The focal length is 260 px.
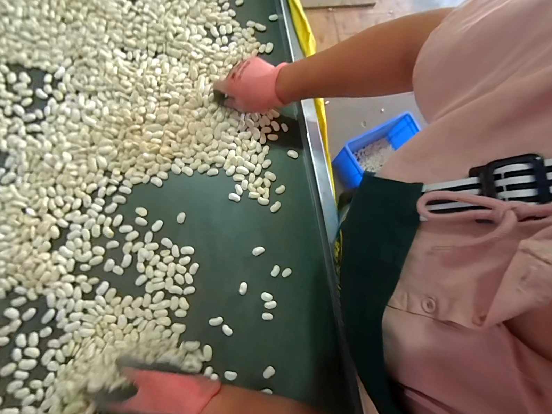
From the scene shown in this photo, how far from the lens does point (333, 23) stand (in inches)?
59.43

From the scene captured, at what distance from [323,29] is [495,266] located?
1.711 metres

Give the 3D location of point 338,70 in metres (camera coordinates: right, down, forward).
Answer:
(0.092, -0.200, 0.375)

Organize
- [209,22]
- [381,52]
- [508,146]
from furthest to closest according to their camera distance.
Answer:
[209,22] > [381,52] > [508,146]

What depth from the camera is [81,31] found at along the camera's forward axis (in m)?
0.495

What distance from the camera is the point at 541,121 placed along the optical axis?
15.8 cm

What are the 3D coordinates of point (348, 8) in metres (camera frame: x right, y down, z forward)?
(0.435, -1.192, 1.535)

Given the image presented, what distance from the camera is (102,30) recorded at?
498mm

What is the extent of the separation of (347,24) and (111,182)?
1658mm

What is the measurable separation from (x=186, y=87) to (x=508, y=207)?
1.686 ft

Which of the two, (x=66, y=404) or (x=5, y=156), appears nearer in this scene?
(x=66, y=404)

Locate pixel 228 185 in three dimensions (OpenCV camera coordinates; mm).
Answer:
(-90, -41, 482)

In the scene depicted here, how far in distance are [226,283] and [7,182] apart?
1.370ft

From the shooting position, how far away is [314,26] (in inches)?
58.70

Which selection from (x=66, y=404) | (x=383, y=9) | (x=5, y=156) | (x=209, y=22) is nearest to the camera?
(x=66, y=404)

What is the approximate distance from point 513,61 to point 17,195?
67.3cm

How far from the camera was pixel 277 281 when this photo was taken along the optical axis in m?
0.459

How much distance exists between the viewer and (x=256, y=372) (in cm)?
42.7

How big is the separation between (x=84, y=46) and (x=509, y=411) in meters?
0.742

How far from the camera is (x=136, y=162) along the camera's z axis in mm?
470

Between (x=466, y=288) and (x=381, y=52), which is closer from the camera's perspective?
(x=466, y=288)

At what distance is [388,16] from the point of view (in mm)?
1551

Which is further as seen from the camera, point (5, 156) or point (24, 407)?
point (5, 156)
